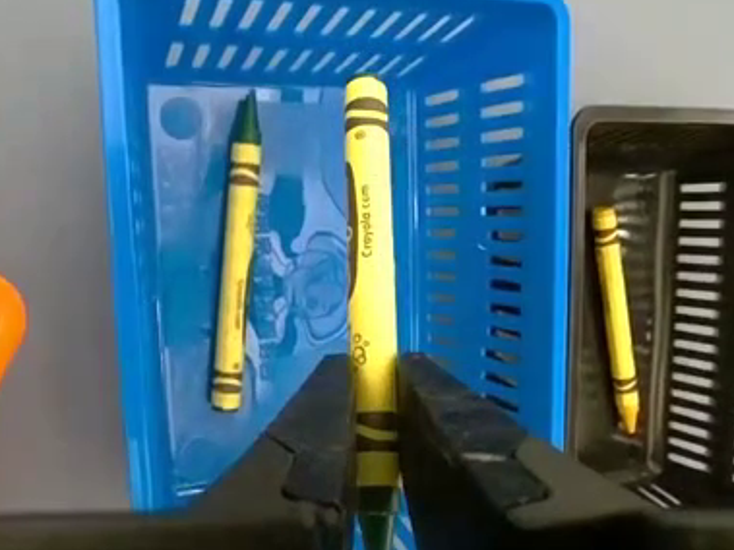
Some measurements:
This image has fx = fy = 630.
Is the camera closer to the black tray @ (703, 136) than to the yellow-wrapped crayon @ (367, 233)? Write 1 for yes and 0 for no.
0

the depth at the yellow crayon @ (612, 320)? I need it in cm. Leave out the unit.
24.9

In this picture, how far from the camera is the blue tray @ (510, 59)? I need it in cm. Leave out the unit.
17.4

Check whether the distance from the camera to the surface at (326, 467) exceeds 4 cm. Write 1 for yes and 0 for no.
1

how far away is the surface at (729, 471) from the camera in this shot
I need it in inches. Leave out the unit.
9.9

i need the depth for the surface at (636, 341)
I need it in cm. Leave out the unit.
26.3

